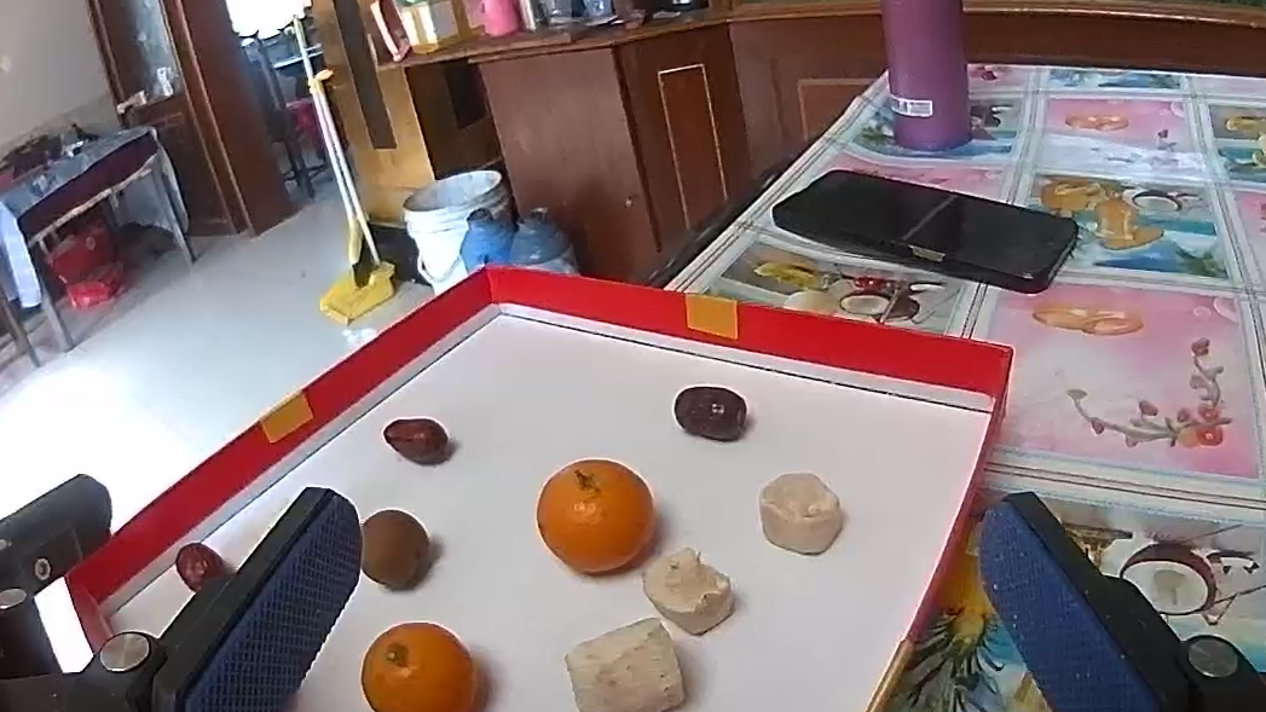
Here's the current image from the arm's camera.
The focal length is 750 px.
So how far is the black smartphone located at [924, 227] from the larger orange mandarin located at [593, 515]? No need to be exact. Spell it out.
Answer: ten inches
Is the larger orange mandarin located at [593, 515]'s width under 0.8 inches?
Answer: no
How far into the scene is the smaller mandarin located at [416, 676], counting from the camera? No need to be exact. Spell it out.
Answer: six inches
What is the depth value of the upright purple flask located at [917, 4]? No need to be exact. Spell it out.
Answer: nineteen inches
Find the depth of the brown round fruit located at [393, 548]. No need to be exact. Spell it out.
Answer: eight inches
